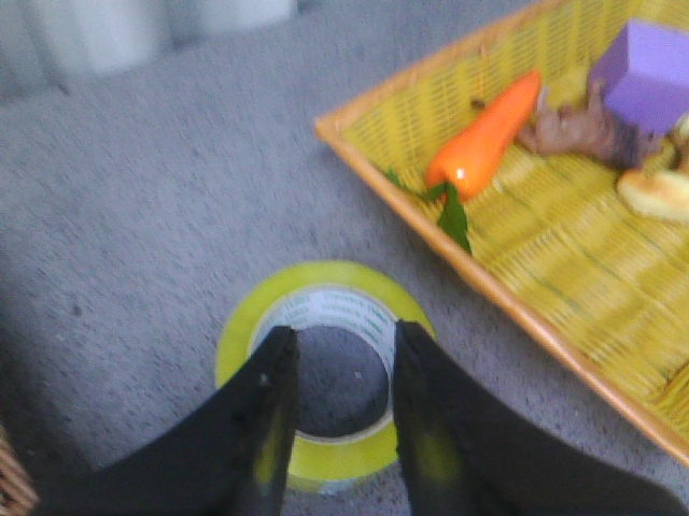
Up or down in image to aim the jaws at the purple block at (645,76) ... up
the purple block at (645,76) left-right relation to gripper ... right
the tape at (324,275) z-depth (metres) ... 0.282
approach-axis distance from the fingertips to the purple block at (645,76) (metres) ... 0.299
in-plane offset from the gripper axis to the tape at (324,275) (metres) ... left 0.008, down 0.047
